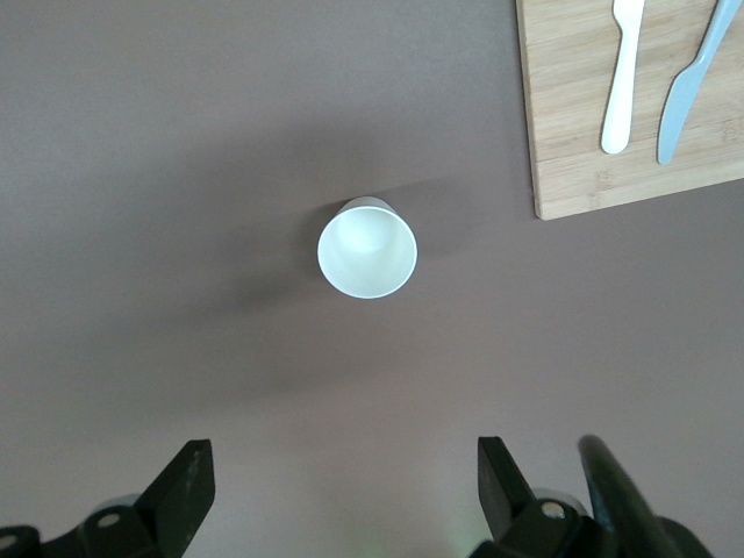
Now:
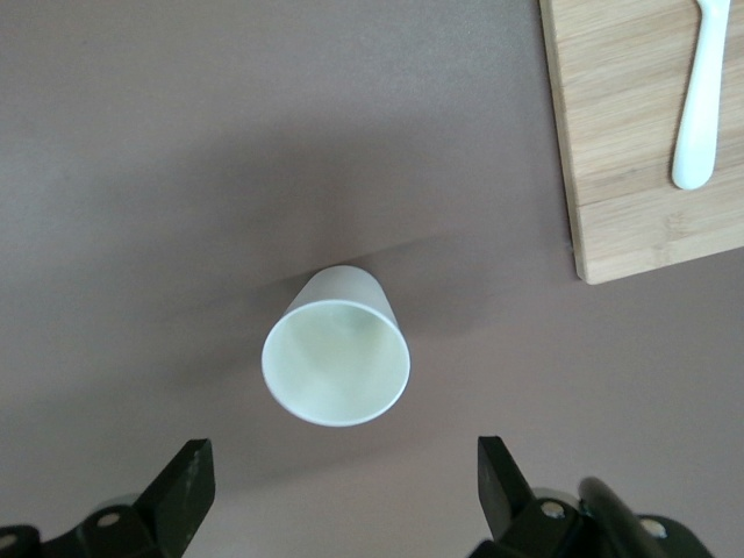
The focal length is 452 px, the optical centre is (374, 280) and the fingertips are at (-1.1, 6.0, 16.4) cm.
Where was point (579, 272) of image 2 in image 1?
[536, 211]
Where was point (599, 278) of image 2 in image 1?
[550, 215]
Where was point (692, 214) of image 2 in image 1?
[615, 172]
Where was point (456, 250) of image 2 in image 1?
[450, 190]
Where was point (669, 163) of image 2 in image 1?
[599, 134]
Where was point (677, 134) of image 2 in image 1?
[605, 114]
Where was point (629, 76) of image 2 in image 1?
[574, 72]
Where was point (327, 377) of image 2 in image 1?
[358, 265]
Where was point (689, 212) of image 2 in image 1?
[613, 170]
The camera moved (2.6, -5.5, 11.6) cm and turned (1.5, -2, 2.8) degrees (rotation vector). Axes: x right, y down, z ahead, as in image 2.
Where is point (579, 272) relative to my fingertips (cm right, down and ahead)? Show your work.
In image 1: (536, 211)
Lens distortion: small
With the camera's turn undone = (536, 211) rotated by (-1.5, 2, -2.8) degrees = (550, 214)
Shift in y = 214 − 272 = -58 px
Pixels from centre = 214 − 280 = -66 px
Depth = (focal length × move down − pixels from centre × move ahead) ÷ shift = (452 × (-5.5) − (-66) × 11.6) ÷ (-58) = (-2486 − (-765.6)) ÷ (-58) = -1720.4 ÷ (-58) = 29.7 cm
Right of the camera = (x − centre x) × depth ÷ focal length = (579 − 374) × 29.7 ÷ 452 = 13.5 cm
Down from the camera = (y − centre y) × depth ÷ focal length = (272 − 280) × 29.7 ÷ 452 = -0.5 cm
Offset = (right, down, depth) − fingertips = (13.5, -0.5, 29.7) − (-1.1, 6.0, 16.4) = (14.6, -6.5, 13.3) cm
Between the fingers? no
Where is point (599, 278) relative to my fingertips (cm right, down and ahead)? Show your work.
In image 1: (550, 215)
Lens distortion: small
With the camera's turn undone = (550, 215) rotated by (-1.5, 2, -2.8) degrees = (565, 217)
Shift in y = 217 − 278 = -61 px
Pixels from centre = 217 − 280 = -63 px
Depth = (focal length × move down − pixels from centre × move ahead) ÷ shift = (452 × (-5.5) − (-63) × 11.6) ÷ (-61) = (-2486 − (-730.8)) ÷ (-61) = -1755.2 ÷ (-61) = 28.8 cm
Right of the camera = (x − centre x) × depth ÷ focal length = (599 − 374) × 28.8 ÷ 452 = 14.3 cm
Down from the camera = (y − centre y) × depth ÷ focal length = (278 − 280) × 28.8 ÷ 452 = -0.1 cm
Offset = (right, down, depth) − fingertips = (14.3, -0.1, 28.8) − (-1.1, 6.0, 16.4) = (15.4, -6.1, 12.4) cm
Between the fingers? no
